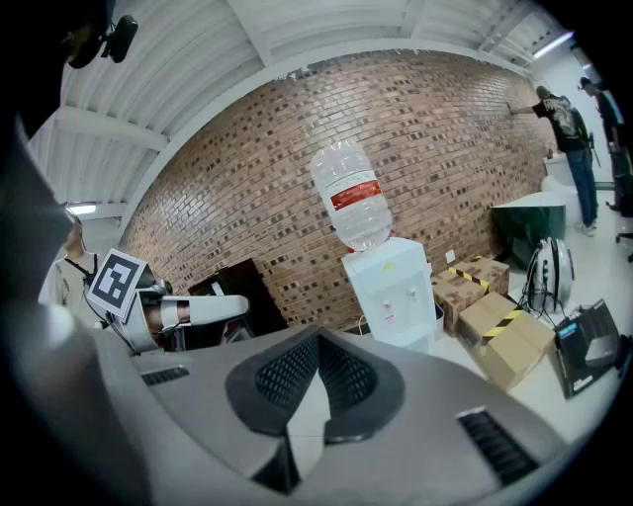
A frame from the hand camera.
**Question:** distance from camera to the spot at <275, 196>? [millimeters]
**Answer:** 1040

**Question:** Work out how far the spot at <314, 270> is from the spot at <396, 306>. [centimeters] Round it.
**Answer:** 70

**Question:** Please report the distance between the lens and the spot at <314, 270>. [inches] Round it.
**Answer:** 45

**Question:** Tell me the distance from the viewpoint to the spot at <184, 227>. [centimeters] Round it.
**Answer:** 119

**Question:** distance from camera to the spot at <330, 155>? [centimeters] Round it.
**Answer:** 48

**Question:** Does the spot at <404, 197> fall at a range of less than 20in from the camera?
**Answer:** No

